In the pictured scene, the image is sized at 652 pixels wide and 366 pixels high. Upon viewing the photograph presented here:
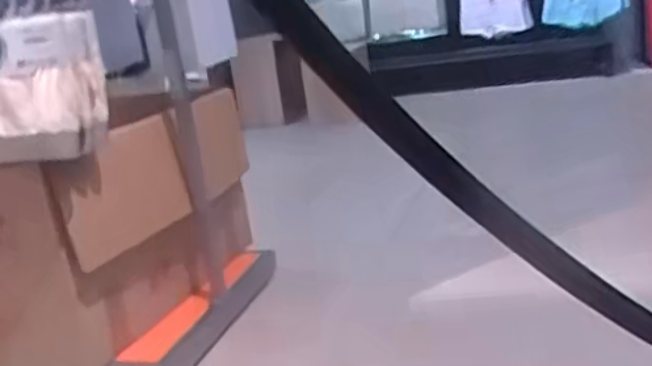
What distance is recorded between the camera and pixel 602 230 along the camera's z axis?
4.876 feet

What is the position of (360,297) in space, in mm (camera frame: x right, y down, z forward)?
(73, 244, 1596)

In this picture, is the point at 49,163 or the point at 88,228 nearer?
the point at 49,163

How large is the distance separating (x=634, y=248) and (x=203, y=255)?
0.88m

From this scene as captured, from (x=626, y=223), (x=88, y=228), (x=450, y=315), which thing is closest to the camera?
(x=88, y=228)

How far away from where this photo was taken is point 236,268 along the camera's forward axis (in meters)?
1.38

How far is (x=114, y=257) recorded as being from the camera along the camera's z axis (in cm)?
114.1

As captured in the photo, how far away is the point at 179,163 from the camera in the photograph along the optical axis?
1171 mm

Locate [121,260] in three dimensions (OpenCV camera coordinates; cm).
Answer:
(-31.4, 11.9, 114.7)

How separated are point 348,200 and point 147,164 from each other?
0.65m

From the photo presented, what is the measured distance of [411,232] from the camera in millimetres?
1654

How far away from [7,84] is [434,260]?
976 millimetres

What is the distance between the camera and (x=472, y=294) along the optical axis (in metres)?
1.25

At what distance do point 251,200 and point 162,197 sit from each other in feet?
1.11

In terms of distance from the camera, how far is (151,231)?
44.62 inches

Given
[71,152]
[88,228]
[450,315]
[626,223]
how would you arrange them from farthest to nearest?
[626,223] > [450,315] > [88,228] > [71,152]

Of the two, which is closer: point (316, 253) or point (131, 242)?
point (131, 242)

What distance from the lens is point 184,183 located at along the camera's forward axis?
1.18 m

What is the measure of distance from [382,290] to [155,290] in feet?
1.83

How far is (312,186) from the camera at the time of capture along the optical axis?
162.5cm

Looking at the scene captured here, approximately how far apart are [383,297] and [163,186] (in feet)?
2.07

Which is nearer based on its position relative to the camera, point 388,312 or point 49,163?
point 49,163

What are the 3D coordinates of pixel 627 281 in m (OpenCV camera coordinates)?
(0.556, 0.181, 1.376)
